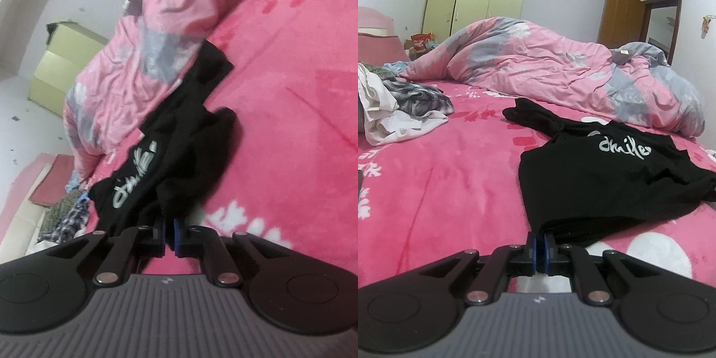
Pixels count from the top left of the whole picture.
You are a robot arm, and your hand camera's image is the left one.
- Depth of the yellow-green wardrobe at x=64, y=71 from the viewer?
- 178 cm.
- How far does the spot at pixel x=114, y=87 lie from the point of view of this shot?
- 75 cm.
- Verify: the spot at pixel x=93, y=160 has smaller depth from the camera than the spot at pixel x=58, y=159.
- Yes.
